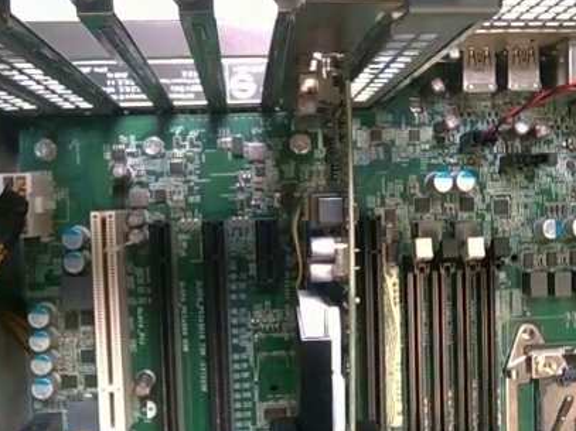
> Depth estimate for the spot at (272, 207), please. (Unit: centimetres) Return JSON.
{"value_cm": 22}
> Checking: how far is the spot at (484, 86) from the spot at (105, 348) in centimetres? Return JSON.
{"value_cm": 18}
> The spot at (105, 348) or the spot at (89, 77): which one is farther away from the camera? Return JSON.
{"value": "spot at (105, 348)"}
